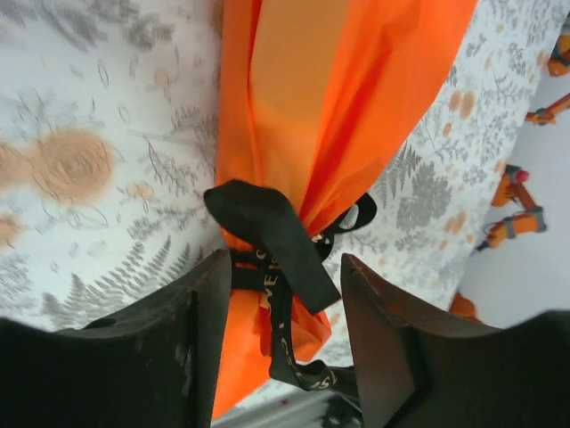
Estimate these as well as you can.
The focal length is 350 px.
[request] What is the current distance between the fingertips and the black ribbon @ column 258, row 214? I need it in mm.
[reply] 47 mm.
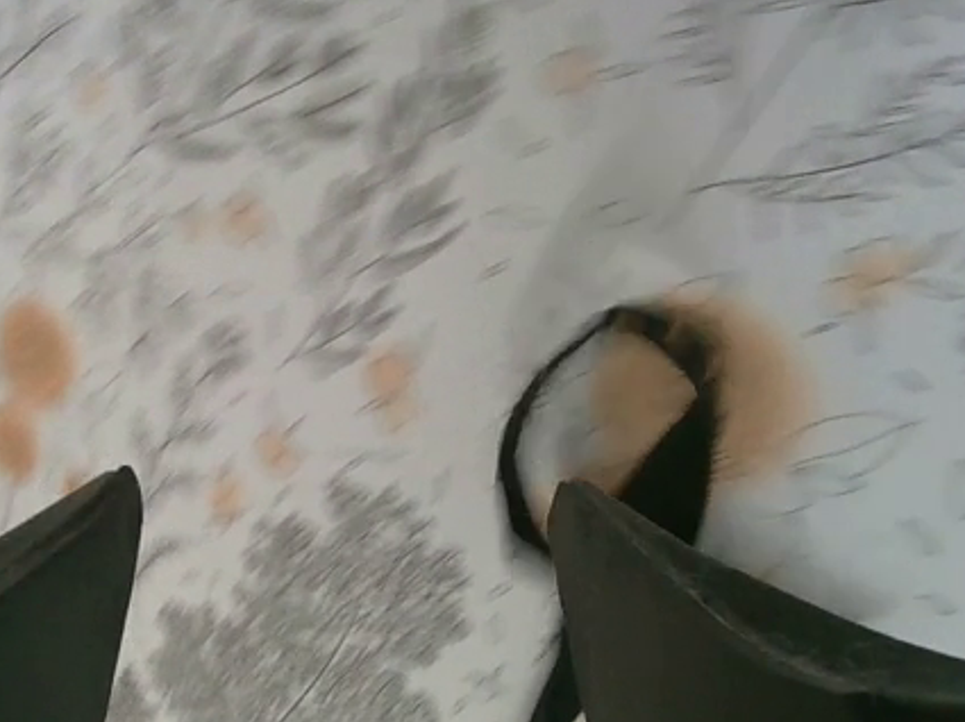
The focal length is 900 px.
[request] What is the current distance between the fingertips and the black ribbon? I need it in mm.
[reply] 99 mm.
